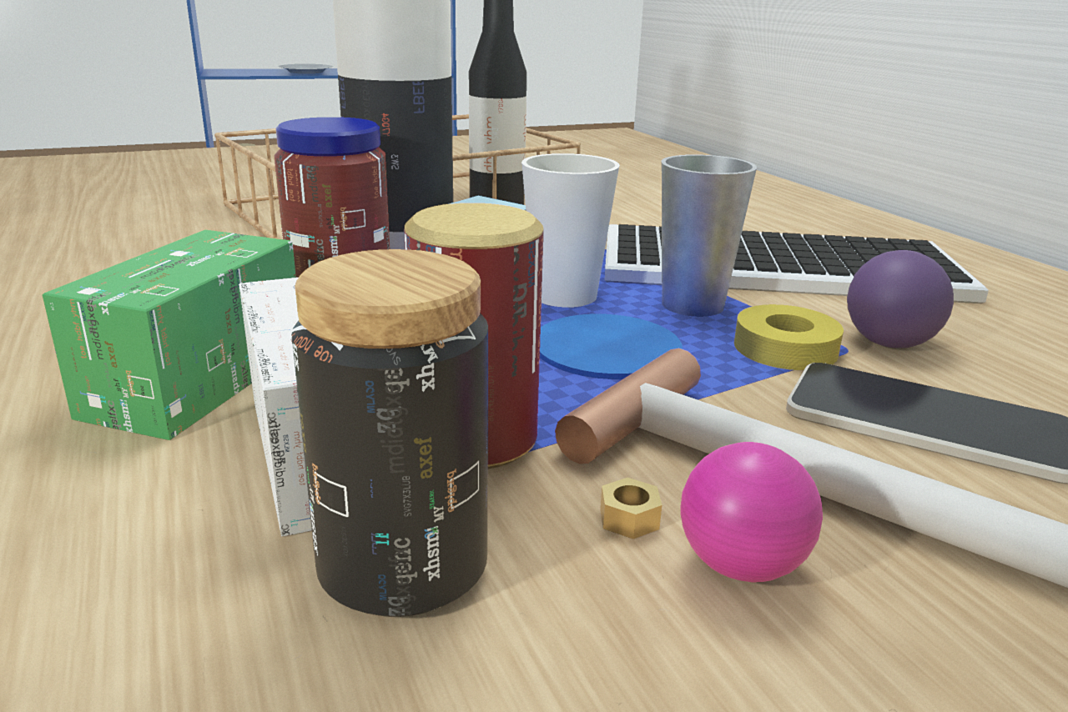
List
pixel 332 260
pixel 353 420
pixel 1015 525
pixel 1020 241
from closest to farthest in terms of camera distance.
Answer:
1. pixel 353 420
2. pixel 332 260
3. pixel 1015 525
4. pixel 1020 241

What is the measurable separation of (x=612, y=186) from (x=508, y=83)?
0.943ft

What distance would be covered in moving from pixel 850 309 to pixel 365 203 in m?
0.337

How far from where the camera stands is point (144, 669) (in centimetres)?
29.3

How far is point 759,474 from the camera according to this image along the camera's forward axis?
1.051ft

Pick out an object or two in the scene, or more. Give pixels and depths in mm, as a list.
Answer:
- ball [900,298]: 533 mm
- jar [331,188]: 537 mm

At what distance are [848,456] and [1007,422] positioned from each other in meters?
0.137

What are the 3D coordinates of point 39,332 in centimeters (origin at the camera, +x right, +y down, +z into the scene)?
(-33.4, -1.6, 55.9)

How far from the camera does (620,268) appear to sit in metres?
0.674

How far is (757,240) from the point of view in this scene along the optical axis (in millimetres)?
742

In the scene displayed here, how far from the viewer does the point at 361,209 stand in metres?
0.552

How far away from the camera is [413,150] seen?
634 millimetres

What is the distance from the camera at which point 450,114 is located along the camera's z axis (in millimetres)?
654

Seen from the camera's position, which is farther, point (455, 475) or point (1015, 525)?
point (1015, 525)

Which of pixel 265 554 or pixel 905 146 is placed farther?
pixel 905 146

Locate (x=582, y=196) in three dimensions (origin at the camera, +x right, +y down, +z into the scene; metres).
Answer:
(0.034, -0.113, 0.583)

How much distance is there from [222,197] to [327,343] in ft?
2.308

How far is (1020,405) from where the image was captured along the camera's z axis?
48.0 cm
